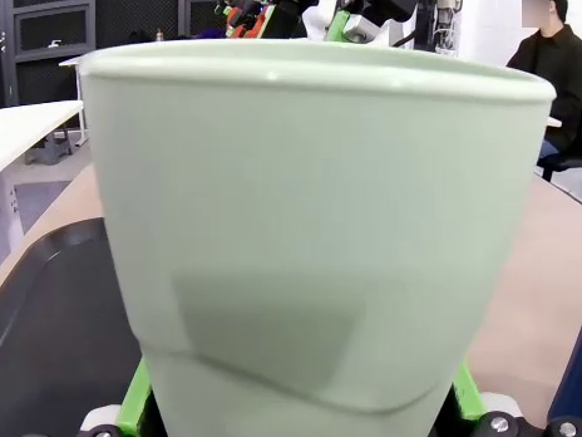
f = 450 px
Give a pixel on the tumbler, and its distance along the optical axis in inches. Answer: (314, 260), 2 inches
